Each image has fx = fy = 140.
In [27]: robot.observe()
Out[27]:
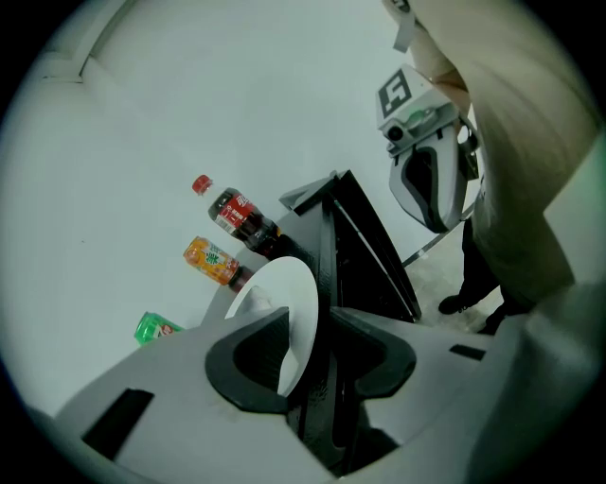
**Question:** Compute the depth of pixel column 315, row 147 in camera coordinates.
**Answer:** 51 cm

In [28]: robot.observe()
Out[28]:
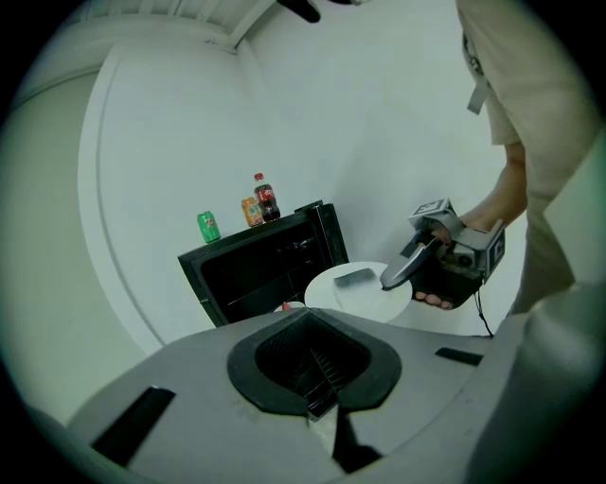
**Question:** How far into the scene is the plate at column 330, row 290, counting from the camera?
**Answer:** 21 cm

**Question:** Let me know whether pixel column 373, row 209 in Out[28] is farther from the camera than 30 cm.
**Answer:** Yes

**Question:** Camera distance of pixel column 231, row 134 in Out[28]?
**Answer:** 65 cm

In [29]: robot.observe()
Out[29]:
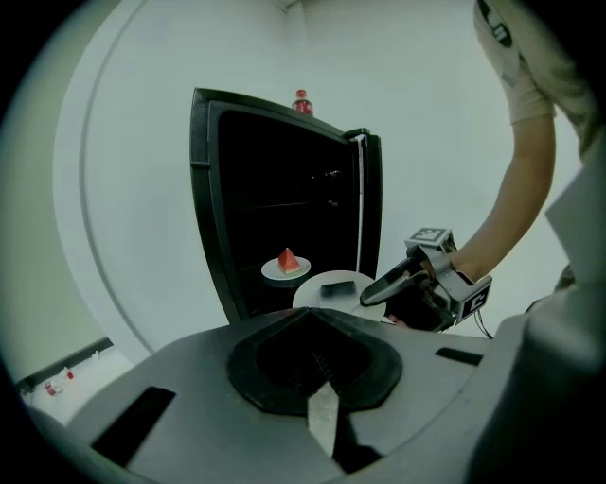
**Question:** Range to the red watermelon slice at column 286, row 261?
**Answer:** 39 cm

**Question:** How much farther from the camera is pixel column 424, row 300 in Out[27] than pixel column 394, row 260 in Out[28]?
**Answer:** 58 cm

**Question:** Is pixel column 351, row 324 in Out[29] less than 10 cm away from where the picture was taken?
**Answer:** Yes

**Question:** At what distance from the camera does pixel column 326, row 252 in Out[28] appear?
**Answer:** 44 cm

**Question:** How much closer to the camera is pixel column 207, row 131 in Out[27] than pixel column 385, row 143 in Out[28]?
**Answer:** 9 cm

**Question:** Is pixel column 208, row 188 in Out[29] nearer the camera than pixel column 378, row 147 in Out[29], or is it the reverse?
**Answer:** Pixel column 208, row 188 in Out[29]

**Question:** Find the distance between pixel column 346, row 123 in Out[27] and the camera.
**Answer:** 47 cm

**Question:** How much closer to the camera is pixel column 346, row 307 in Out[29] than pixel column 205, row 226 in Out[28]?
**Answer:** 25 cm

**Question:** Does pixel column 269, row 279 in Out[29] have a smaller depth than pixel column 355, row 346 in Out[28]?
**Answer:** No

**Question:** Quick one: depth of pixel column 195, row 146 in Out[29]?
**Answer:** 12 cm

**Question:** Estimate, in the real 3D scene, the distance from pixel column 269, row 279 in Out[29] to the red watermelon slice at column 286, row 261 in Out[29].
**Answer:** 7 cm

